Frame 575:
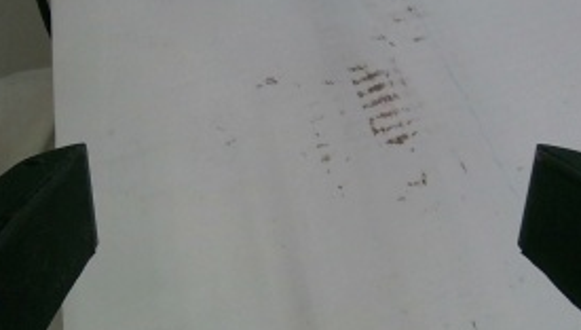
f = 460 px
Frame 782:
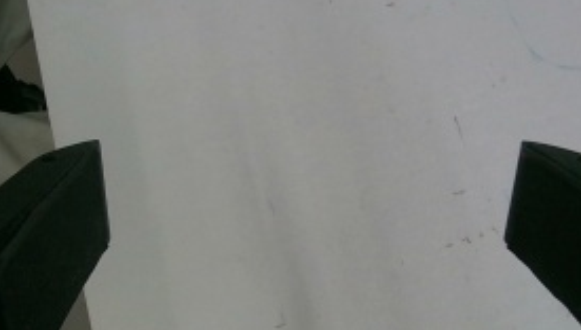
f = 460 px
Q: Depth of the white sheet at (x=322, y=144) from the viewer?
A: ~27.4 cm.
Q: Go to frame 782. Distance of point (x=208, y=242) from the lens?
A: ~25.8 cm.
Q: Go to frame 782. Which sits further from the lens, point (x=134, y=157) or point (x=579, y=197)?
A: Point (x=134, y=157).
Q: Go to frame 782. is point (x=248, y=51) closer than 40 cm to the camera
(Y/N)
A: Y.
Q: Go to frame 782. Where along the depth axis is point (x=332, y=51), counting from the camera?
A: ~28.4 cm.
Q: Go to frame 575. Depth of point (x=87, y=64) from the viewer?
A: ~34.5 cm.
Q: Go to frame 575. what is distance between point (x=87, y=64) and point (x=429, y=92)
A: ~26.4 cm.
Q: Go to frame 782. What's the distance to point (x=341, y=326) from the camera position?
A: ~25.7 cm.
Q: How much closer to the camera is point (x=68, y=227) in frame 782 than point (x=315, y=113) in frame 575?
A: 25.9 cm.
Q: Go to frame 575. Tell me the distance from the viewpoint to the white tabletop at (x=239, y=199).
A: ~30.6 cm.
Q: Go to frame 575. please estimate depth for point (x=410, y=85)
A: ~34.9 cm.
